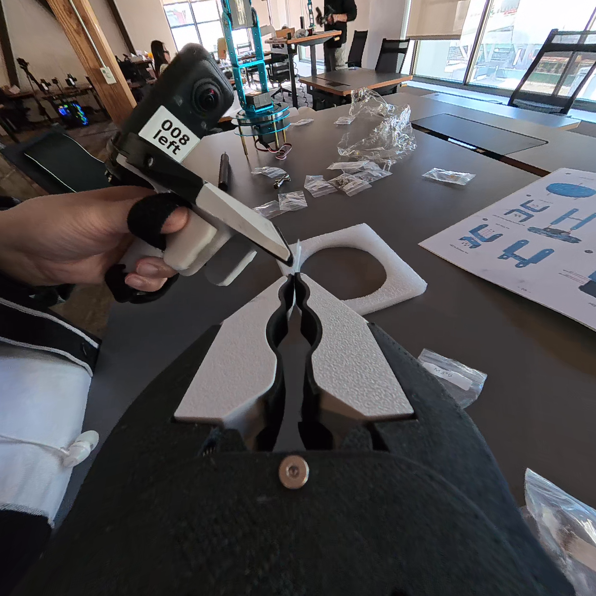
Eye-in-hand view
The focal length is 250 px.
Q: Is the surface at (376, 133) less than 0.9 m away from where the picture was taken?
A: Yes
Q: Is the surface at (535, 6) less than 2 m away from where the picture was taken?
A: No
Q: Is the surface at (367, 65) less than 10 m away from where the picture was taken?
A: Yes
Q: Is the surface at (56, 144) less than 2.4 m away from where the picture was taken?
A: Yes
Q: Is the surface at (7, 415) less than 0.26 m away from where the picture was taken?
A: Yes
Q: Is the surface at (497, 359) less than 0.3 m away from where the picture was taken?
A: Yes
